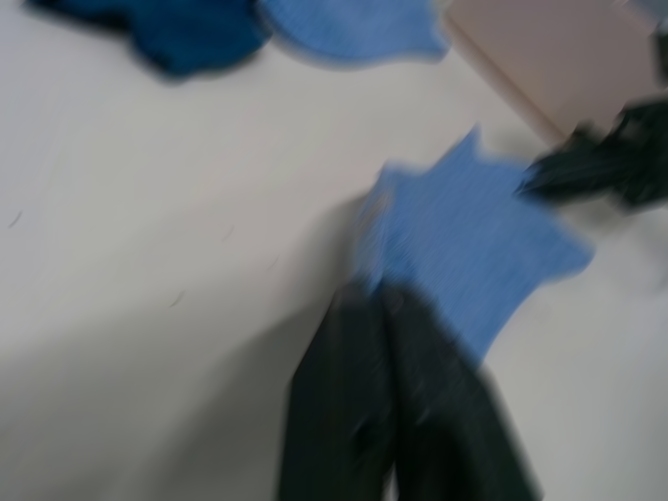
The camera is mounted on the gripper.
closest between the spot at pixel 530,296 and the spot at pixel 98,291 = the spot at pixel 98,291
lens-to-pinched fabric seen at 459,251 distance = 17 centimetres
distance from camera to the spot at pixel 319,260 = 14 centimetres
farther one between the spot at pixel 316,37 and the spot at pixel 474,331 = the spot at pixel 316,37
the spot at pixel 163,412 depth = 10 centimetres
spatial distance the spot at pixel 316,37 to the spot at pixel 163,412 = 22 centimetres
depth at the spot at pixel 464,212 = 19 centimetres
